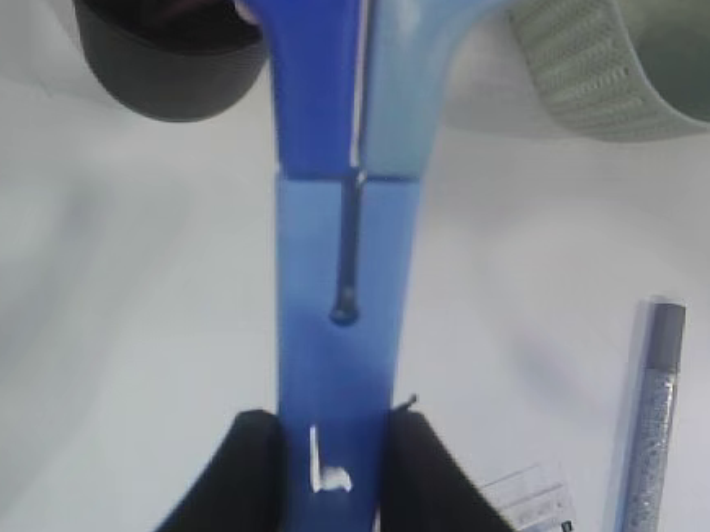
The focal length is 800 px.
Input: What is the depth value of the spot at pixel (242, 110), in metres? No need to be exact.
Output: 0.35 m
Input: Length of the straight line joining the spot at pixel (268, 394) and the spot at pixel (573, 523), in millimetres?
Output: 158 mm
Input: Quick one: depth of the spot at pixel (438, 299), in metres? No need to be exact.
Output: 0.37 m
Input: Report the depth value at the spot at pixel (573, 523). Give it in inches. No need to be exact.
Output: 15 in
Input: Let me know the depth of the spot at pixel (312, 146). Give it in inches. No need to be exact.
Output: 4 in
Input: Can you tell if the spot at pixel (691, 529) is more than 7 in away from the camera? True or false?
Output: true
